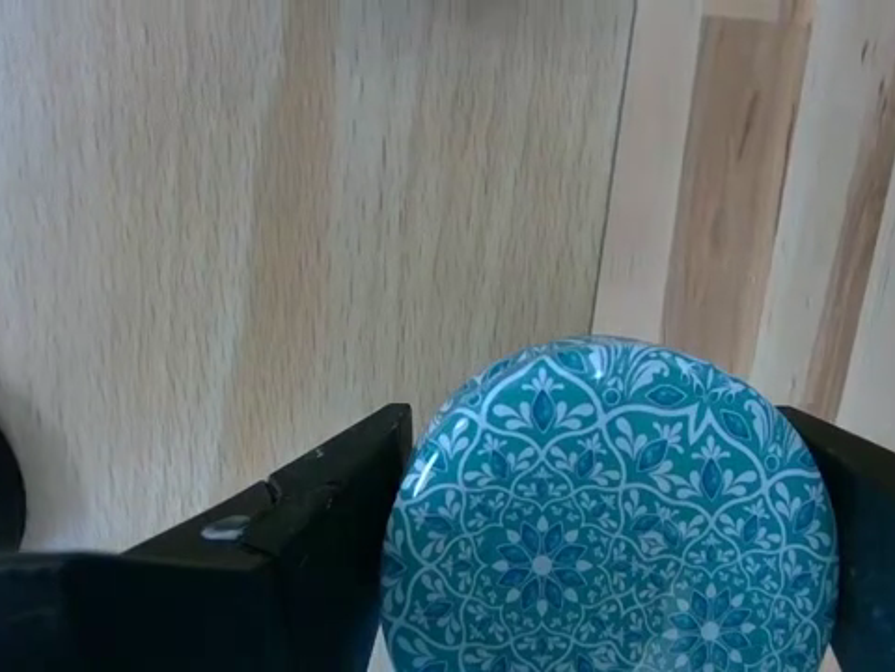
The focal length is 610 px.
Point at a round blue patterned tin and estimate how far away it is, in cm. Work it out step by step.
Location: (610, 542)
Endpoints: (396, 504), (828, 504)
Apparent size = 828 - 396 = 432 px
Physical size ≈ 5.8 cm
Distance = focal length · physical size / apparent size = 610 · 5.8 / 432 = 8.2 cm
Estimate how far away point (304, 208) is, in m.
0.250
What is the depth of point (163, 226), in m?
0.250
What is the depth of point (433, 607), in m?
0.077
